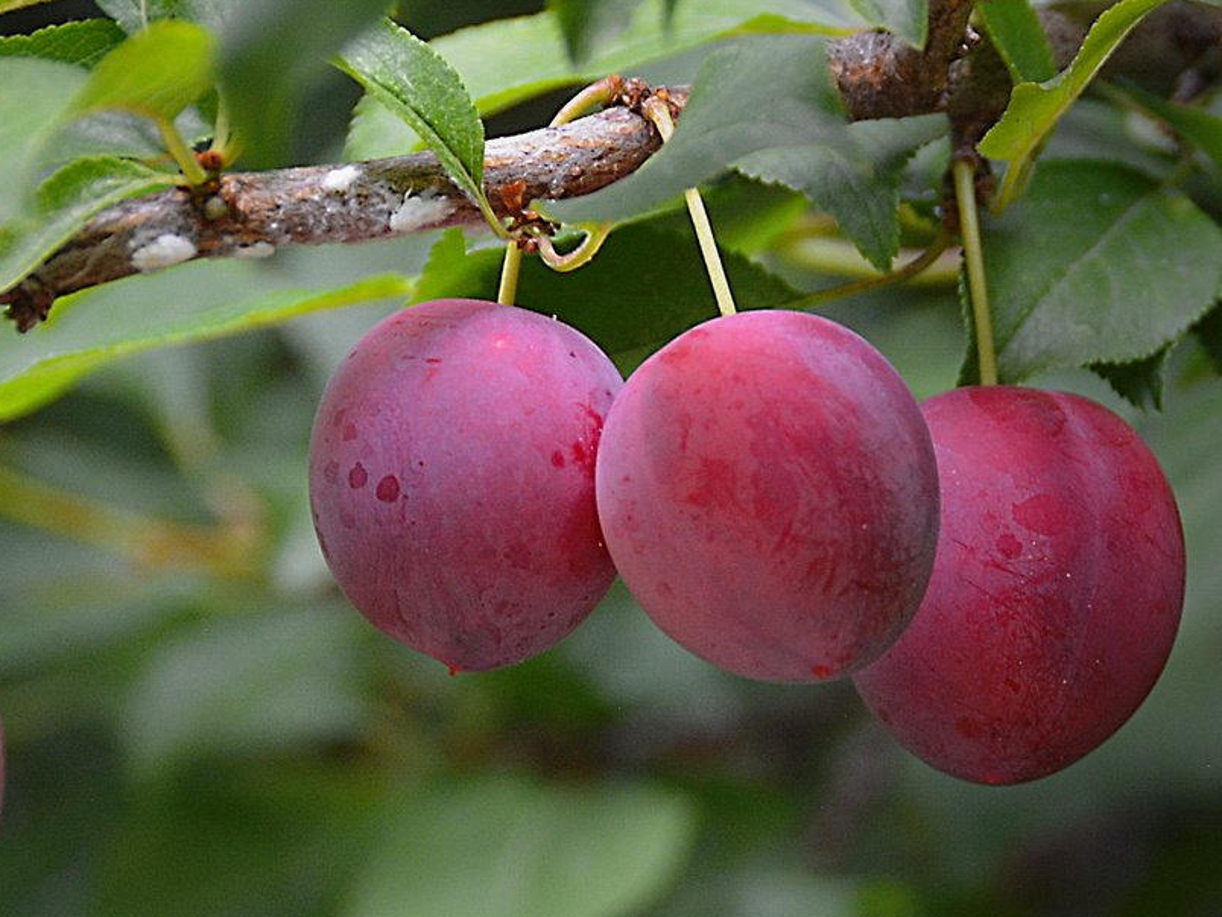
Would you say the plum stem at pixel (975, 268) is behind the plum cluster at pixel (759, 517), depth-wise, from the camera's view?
Yep

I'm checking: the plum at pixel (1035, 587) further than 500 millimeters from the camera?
Nope

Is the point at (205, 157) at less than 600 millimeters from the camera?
Yep

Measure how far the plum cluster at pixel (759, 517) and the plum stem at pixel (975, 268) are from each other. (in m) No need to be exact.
About 0.06 meters

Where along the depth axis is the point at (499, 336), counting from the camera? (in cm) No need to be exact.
About 24 centimeters

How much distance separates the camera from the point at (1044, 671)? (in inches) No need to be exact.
About 9 inches

